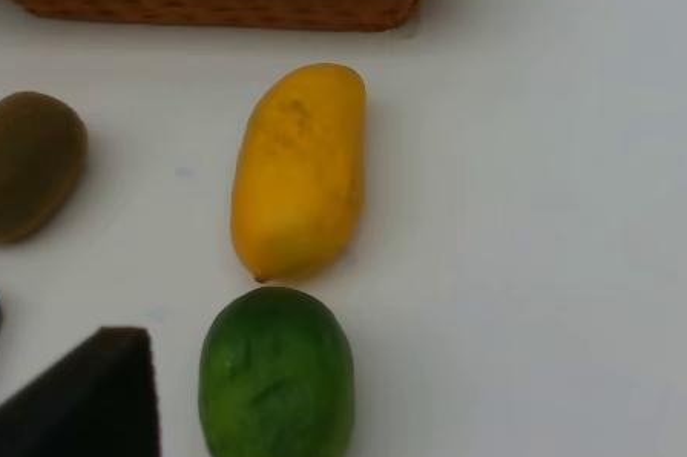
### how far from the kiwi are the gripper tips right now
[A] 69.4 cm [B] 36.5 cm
B

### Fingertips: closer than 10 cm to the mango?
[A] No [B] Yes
A

